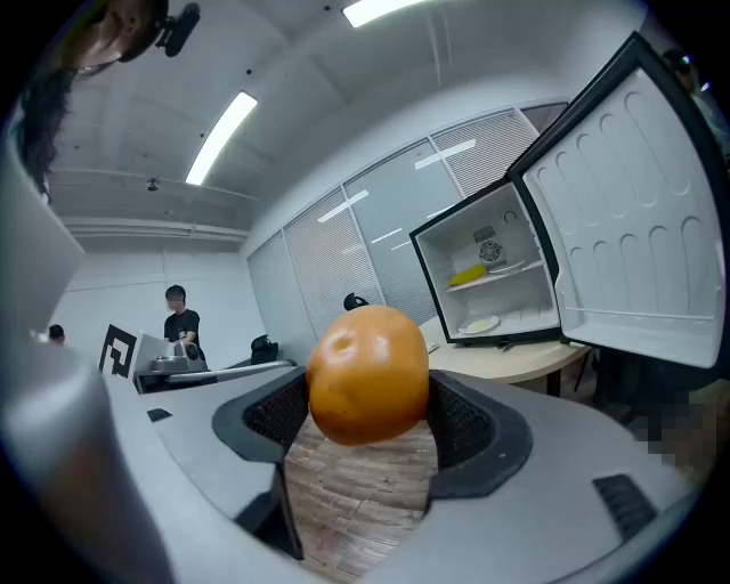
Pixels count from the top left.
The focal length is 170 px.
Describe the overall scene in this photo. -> A gripper holds a round orange object in a bright indoor room, seen through a wide fisheye lens. A small fridge stands open on a table to the right, and a person in a dark top stands in the background on the left. Glass panels with blinds line the wall behind, and long lights hang overhead.
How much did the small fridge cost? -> The photo can't show that.
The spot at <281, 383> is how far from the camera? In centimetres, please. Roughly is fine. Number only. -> 6
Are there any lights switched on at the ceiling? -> Yes, there are.
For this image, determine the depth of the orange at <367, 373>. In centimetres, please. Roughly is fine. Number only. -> 7
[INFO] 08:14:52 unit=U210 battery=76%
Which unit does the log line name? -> The log line names unit U210.
